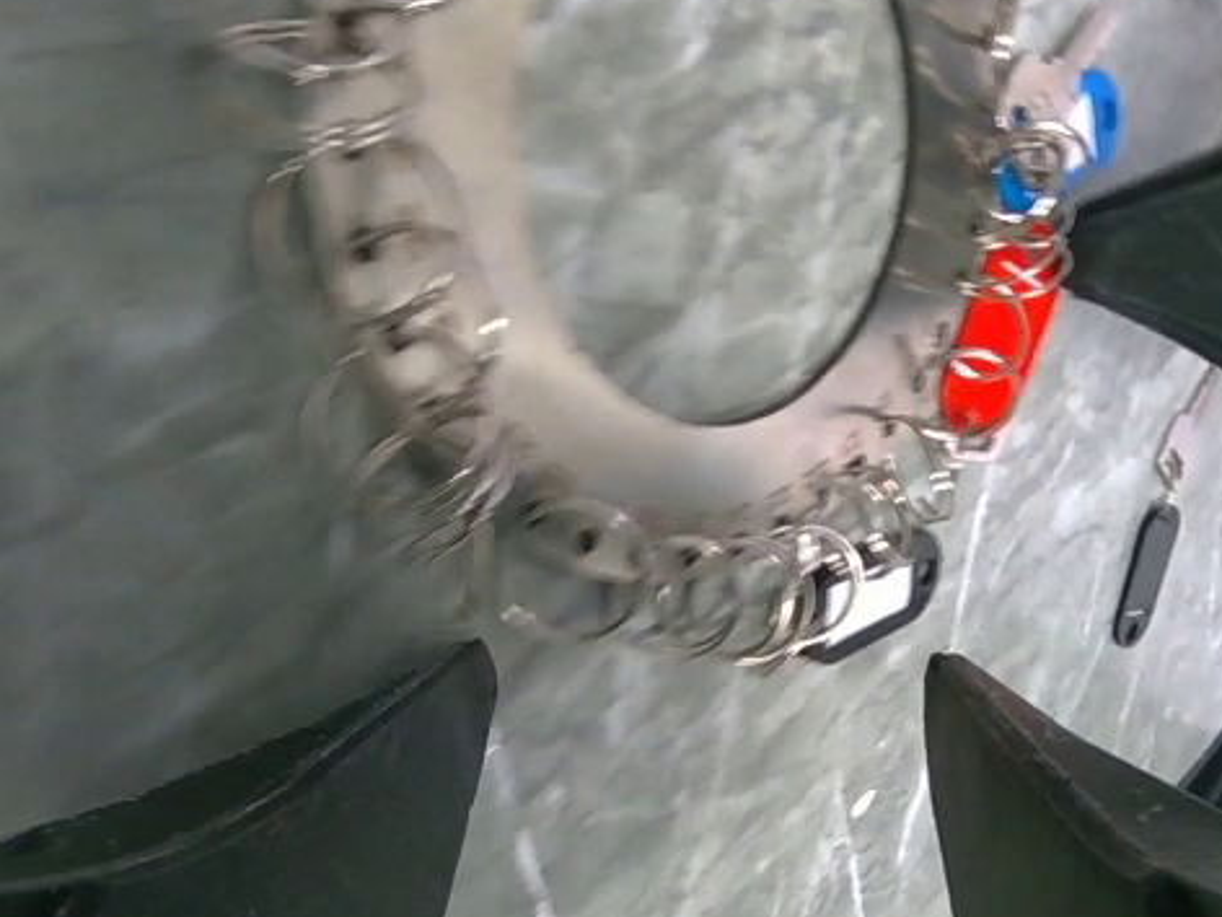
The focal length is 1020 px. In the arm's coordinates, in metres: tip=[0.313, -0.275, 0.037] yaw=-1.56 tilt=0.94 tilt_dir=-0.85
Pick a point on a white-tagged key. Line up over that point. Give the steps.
White-tagged key: pixel (860, 604)
Where the gripper would land: (589, 618)
Error right in the image: about 0.072 m
Error up in the image: about -0.018 m
Image right, in the arm's axes = (cos(yaw), sin(yaw)) = (cos(-1.56), sin(-1.56)) = (0.011, -1.000)
Image up, in the arm's axes = (-sin(yaw), cos(yaw)) = (1.000, 0.011)
Move = error right * image right + error up * image up = 0.072 * (0.011, -1.000) + (-0.018) * (1.000, 0.011) = (-0.017, -0.072) m
Target = tip + move = (0.313, -0.275) + (-0.017, -0.072) = (0.296, -0.347) m
Distance to move = sqrt((-0.017)^2 + (-0.072)^2) = 0.074 m
Already lined up (within 0.02 m)? 0.074 >= 0.02, so no
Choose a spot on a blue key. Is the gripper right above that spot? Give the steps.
Blue key: pixel (1067, 130)
Where the gripper would land: (589, 618)
Error right in the image: about 0.130 m
Error up in the image: about 0.081 m
Image right, in the arm's axes = (cos(yaw), sin(yaw)) = (cos(-1.56), sin(-1.56)) = (0.011, -1.000)
Image up, in the arm's axes = (-sin(yaw), cos(yaw)) = (1.000, 0.011)
Move = error right * image right + error up * image up = 0.130 * (0.011, -1.000) + 0.081 * (1.000, 0.011) = (0.082, -0.129) m
Target = tip + move = (0.313, -0.275) + (0.082, -0.129) = (0.395, -0.404) m
Distance to move = sqrt(0.082^2 + (-0.129)^2) = 0.153 m
Lined up (within 0.02 m)? 0.153 >= 0.02, so no
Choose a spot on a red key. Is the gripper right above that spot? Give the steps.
Red key: pixel (1000, 348)
Where the gripper would land: (589, 618)
Error right in the image: about 0.106 m
Error up in the image: about 0.036 m
Image right, in the arm's axes = (cos(yaw), sin(yaw)) = (cos(-1.56), sin(-1.56)) = (0.011, -1.000)
Image up, in the arm's axes = (-sin(yaw), cos(yaw)) = (1.000, 0.011)
Move = error right * image right + error up * image up = 0.106 * (0.011, -1.000) + 0.036 * (1.000, 0.011) = (0.037, -0.106) m
Target = tip + move = (0.313, -0.275) + (0.037, -0.106) = (0.350, -0.381) m
Distance to move = sqrt(0.037^2 + (-0.106)^2) = 0.112 m
Lined up (within 0.02 m)? 0.112 >= 0.02, so no
